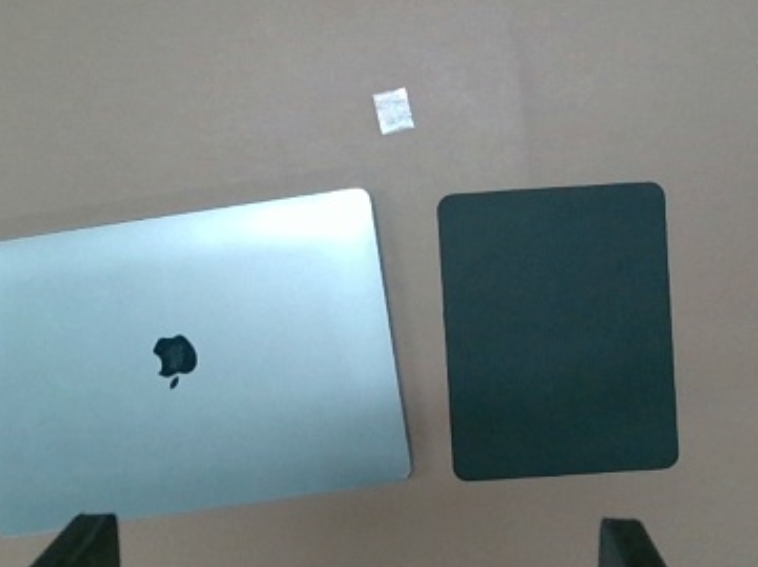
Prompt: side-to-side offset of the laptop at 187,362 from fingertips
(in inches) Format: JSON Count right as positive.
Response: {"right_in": -6}

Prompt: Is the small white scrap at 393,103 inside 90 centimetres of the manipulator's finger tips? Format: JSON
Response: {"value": true}

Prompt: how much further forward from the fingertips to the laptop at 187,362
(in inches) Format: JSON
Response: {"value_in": 16}

